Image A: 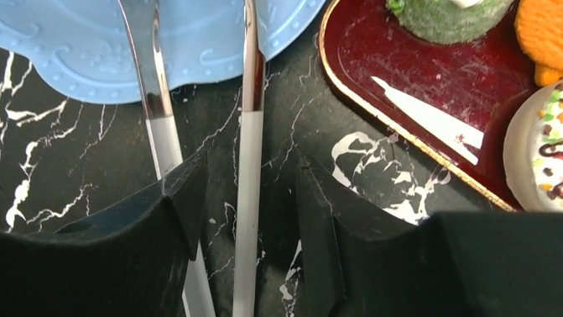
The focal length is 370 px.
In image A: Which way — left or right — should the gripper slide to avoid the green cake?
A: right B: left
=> B
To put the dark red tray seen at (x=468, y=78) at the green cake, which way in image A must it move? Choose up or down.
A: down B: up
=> B
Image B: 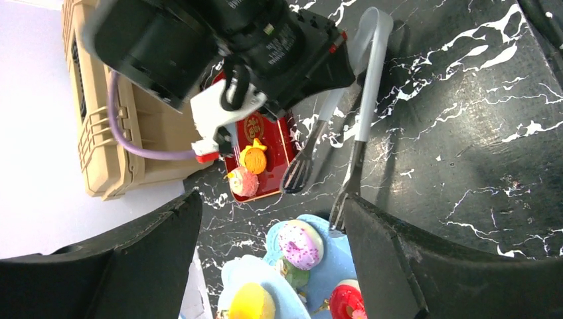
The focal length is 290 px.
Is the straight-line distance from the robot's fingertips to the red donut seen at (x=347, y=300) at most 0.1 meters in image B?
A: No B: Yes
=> A
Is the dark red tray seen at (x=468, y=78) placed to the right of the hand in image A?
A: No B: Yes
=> B
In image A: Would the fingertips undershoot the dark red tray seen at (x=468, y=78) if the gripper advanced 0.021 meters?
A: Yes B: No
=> A
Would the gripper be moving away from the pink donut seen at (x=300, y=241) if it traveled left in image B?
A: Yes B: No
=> A
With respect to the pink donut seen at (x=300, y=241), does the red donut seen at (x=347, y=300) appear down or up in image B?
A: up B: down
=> B
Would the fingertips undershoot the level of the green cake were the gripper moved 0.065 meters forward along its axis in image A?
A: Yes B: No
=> B
